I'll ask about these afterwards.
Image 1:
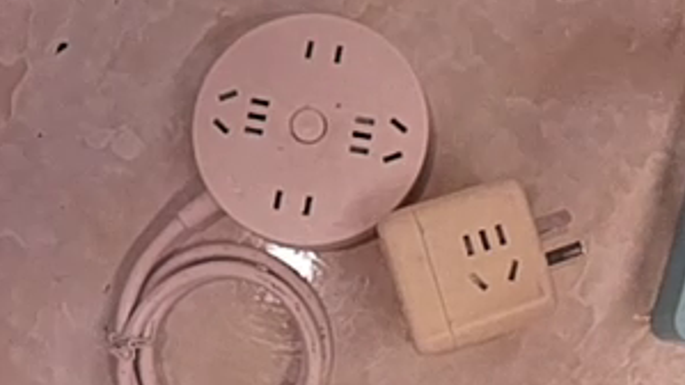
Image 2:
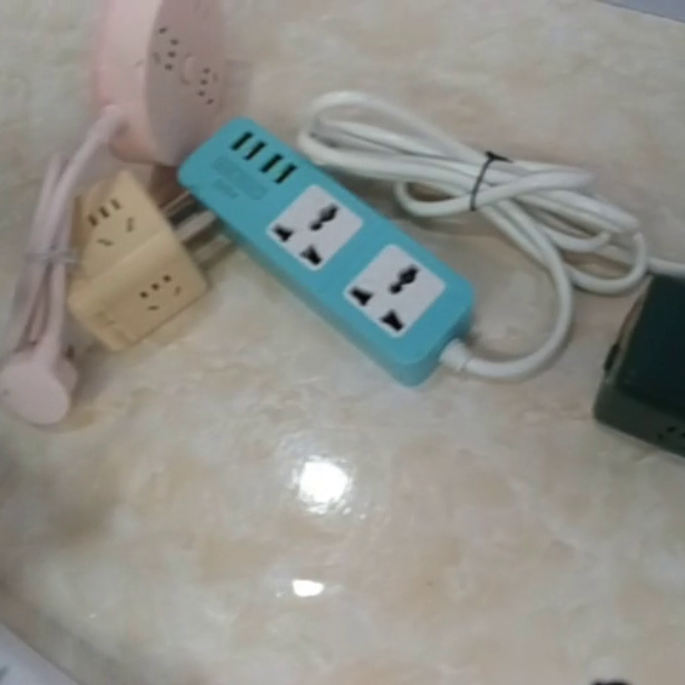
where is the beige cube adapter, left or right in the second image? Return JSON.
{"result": "left"}
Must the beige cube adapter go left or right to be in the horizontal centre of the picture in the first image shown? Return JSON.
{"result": "left"}
